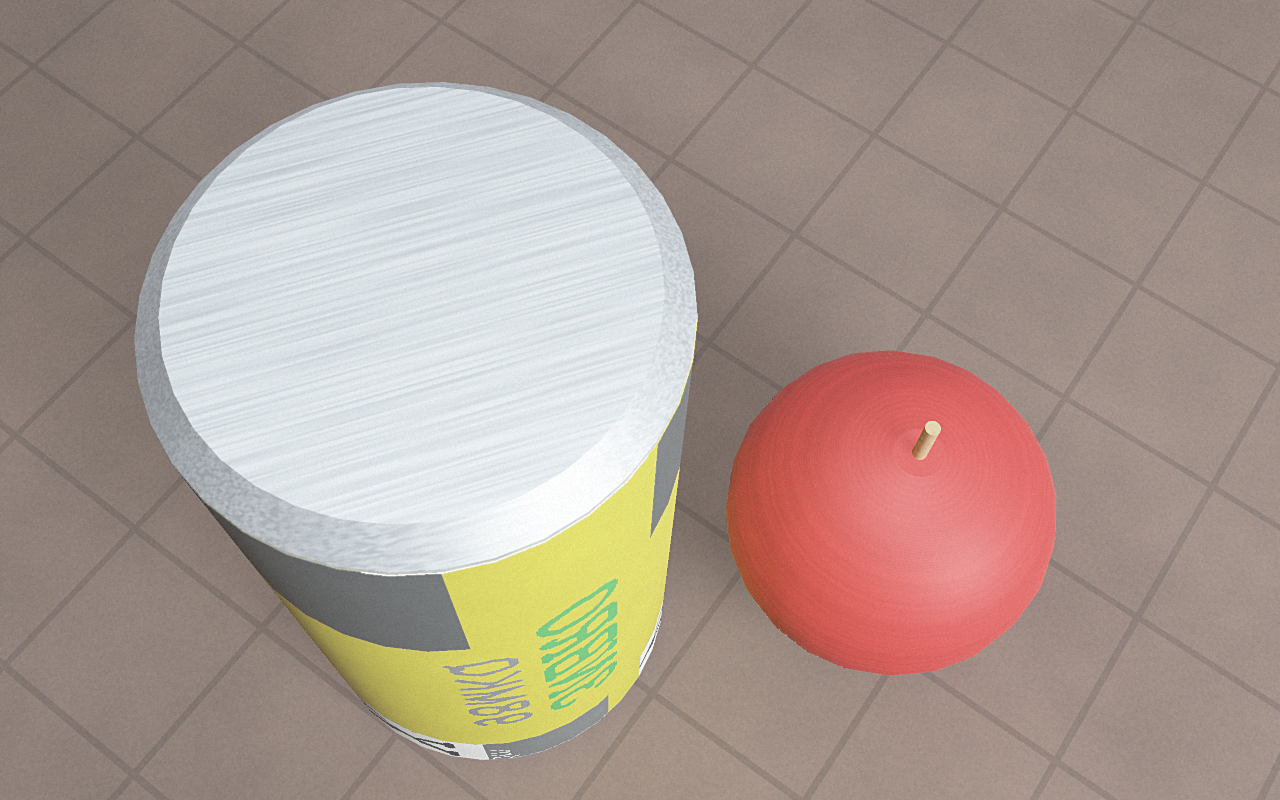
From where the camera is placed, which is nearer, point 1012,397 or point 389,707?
point 389,707

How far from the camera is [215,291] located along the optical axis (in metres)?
0.149

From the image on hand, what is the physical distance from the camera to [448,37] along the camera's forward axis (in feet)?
1.052

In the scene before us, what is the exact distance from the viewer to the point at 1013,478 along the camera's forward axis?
218 millimetres

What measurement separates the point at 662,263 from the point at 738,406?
130 millimetres

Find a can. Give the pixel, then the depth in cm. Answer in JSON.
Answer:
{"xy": [436, 399], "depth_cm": 14.4}

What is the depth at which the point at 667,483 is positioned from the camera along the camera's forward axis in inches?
6.67

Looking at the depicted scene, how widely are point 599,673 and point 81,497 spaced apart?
12.4 cm

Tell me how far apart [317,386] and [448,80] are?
0.615ft

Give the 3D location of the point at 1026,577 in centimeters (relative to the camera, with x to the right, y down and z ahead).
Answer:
(6.6, 3.0, 22.1)

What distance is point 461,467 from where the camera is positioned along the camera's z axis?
140 mm

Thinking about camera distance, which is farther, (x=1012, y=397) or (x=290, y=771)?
(x=1012, y=397)

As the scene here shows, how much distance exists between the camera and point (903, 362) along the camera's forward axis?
0.752 feet

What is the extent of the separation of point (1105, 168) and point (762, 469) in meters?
0.138

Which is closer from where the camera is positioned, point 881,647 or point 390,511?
point 390,511

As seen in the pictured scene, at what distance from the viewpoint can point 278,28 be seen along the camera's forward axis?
321mm

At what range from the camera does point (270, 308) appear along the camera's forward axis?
14.8cm

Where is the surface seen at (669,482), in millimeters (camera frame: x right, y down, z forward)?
(4, 11, 171)
